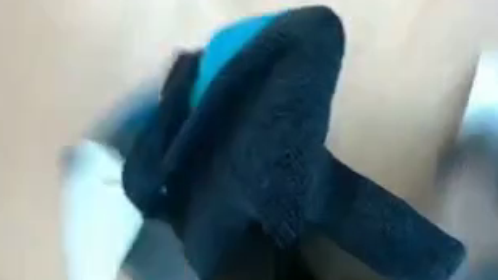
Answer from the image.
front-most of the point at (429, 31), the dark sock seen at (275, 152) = the dark sock seen at (275, 152)
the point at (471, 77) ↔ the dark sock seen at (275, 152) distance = 4.4 inches
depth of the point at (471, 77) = 7.5 inches
